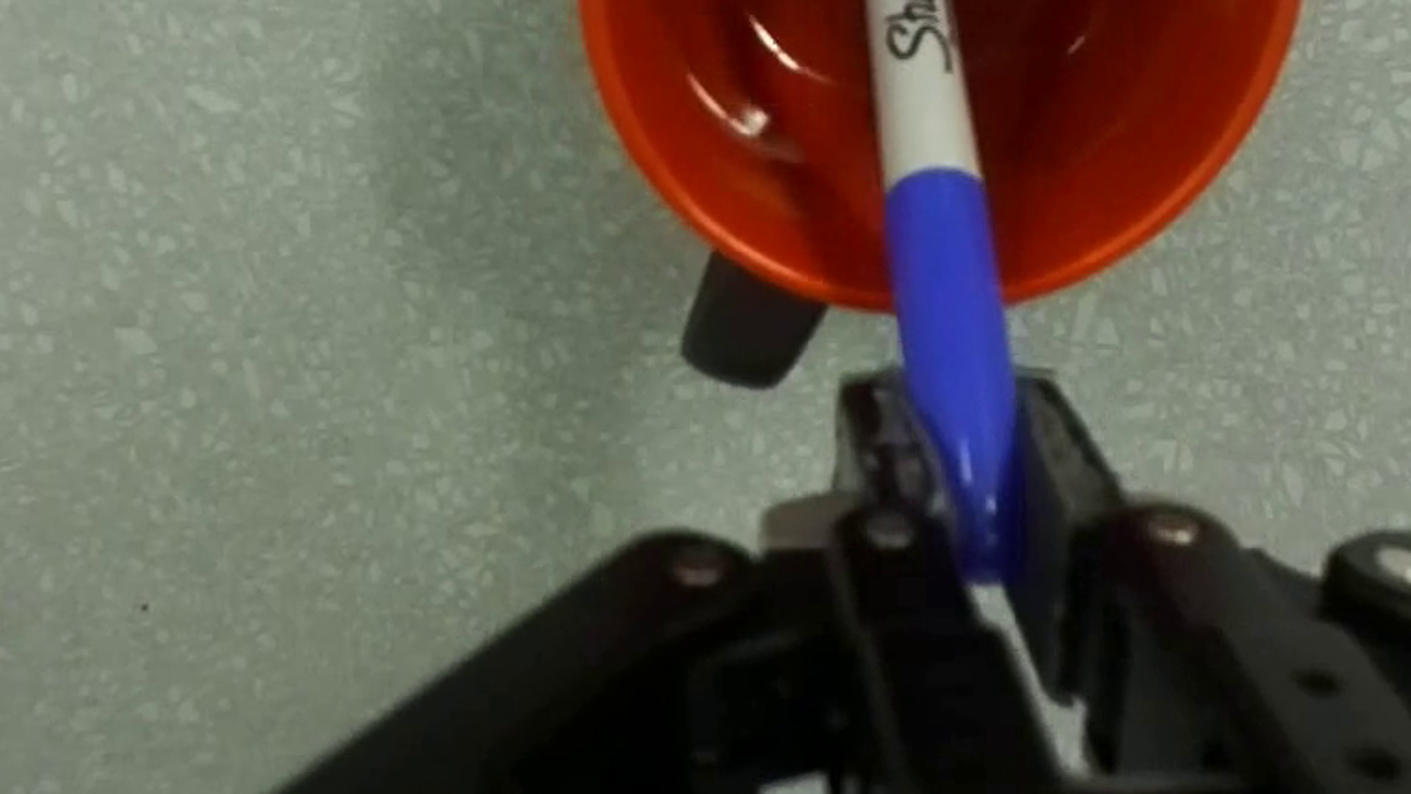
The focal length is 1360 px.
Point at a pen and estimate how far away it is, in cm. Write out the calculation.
Position in the image: (942, 223)
Opposite edges: (885, 193), (980, 178)
Span in pixels = √((980 - 885)² + (193 - 178)²) = 96 px
Actual span ≈ 1.2 cm
Distance from the camera = focal length × actual span / span in pixels = 1360 × 1.2 / 96 = 17.0 cm
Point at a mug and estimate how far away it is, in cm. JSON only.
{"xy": [1143, 2], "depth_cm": 19.8}
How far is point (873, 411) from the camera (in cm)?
15.7
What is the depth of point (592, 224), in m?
0.27
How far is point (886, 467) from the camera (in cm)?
14.4
